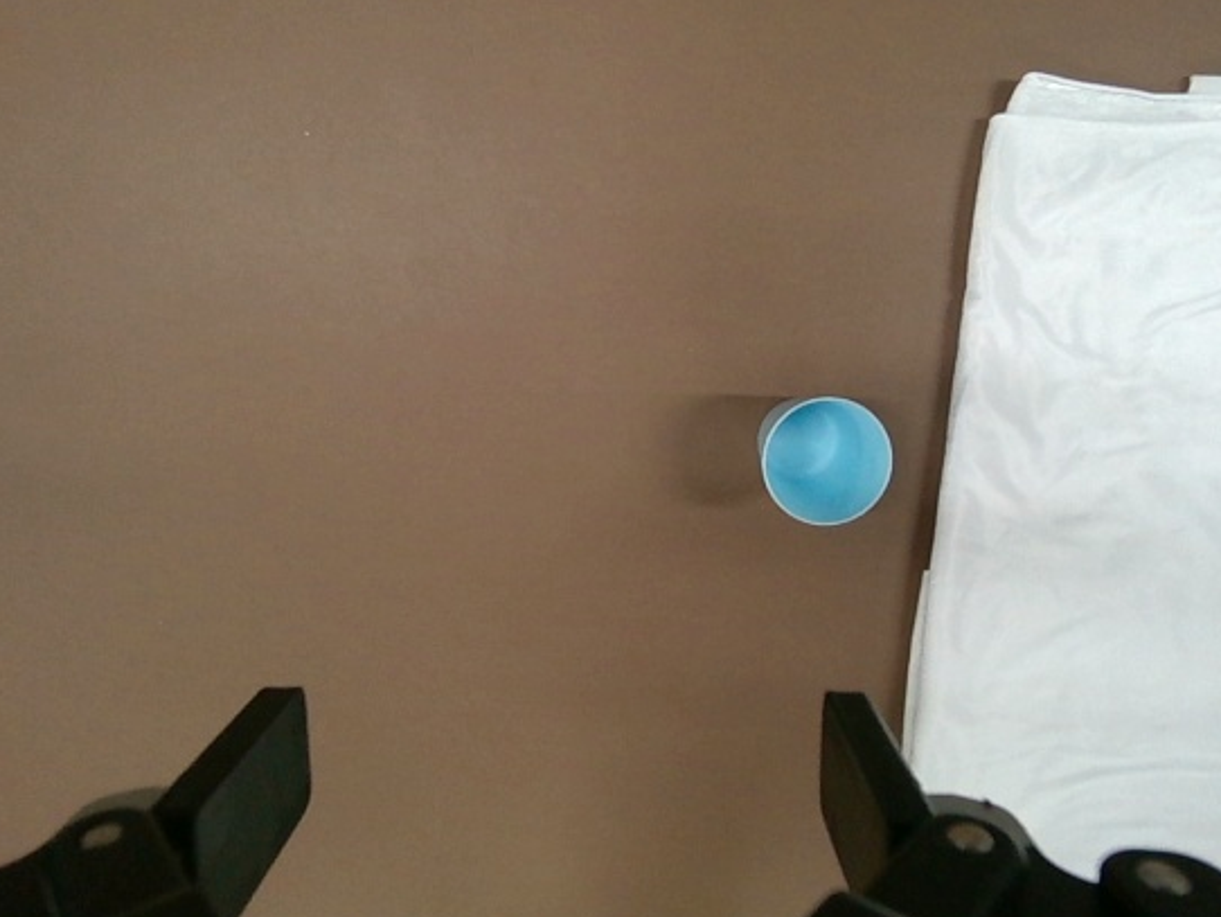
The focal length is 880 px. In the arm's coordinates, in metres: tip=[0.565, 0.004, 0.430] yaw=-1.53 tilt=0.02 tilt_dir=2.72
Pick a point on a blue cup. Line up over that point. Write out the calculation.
Blue cup: pixel (825, 451)
Where the gripper would land: (610, 443)
Offset right in the picture ≈ 0.142 m
Offset up in the picture ≈ -0.004 m
Picture right, in the arm's axes = (cos(yaw), sin(yaw)) = (cos(-1.53), sin(-1.53)) = (0.041, -0.999)
Picture up, in the arm's axes = (-sin(yaw), cos(yaw)) = (0.999, 0.041)
Move = offset right × picture right + offset up × picture up = 0.142 × (0.041, -0.999) + (-0.004) × (0.999, 0.041) = (0.002, -0.142) m
Goal = tip + move = (0.565, 0.004) + (0.002, -0.142) = (0.567, -0.138) m
Distance to move = √(0.002² + (-0.142)²) = 0.142 m
Already lined up (within 0.02 m)? 0.142 ≥ 0.02, so no
